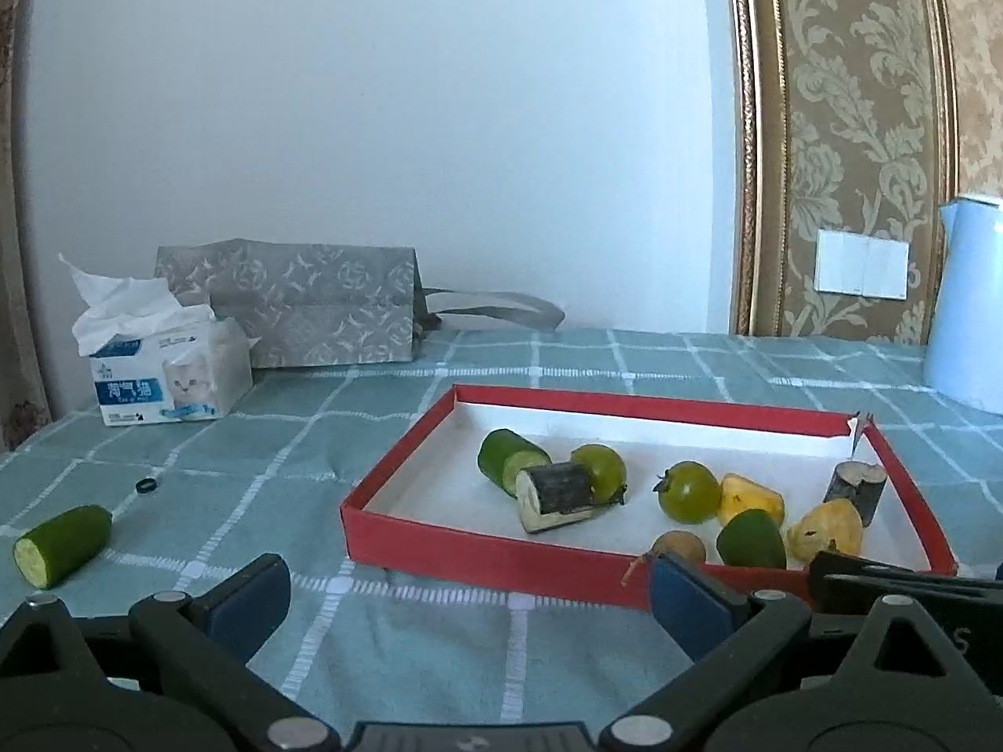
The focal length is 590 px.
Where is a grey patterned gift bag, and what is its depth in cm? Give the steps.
Location: (313, 303)
Opposite edges: (356, 363), (361, 246)
Apparent size = sqrt((361 - 356)^2 + (363 - 246)^2) = 117 px
Real size: about 11.7 cm
Depth = focal length * real size / apparent size = 590 * 11.7 / 117 = 59.0 cm
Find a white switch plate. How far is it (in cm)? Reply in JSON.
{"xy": [853, 264], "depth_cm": 70.1}
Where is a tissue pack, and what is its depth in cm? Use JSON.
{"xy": [187, 374], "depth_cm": 45.6}
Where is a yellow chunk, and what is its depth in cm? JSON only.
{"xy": [740, 494], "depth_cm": 30.0}
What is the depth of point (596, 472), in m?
0.33
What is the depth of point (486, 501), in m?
0.35
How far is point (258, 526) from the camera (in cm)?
33.0
